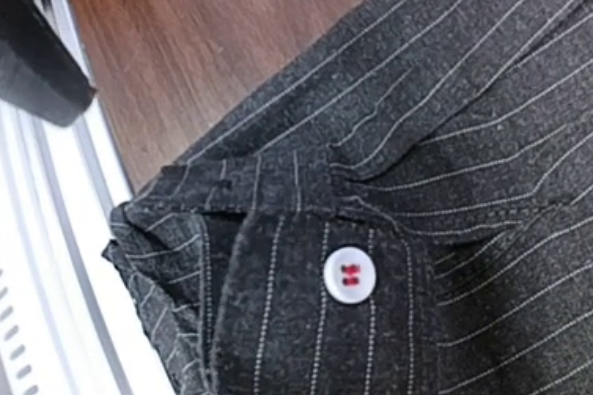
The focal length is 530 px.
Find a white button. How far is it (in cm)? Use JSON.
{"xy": [349, 273], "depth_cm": 10.3}
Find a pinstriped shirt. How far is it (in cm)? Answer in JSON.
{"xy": [538, 125], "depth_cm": 13.5}
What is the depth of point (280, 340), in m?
0.096
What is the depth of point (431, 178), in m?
0.149
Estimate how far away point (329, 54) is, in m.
0.168
